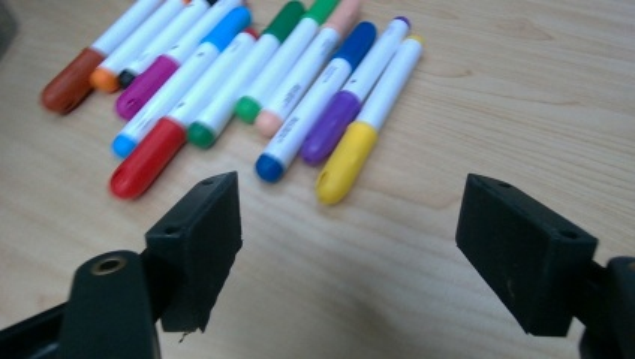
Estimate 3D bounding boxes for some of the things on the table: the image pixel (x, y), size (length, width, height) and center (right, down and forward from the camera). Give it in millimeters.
1. yellow marker: [340, 172], [132, 17, 17], [35, -38, 184] mm
2. blue marker: [273, 162], [130, 15, 16], [5, -49, 192] mm
3. red marker: [166, 136], [129, 15, 16], [-68, -41, 187] mm

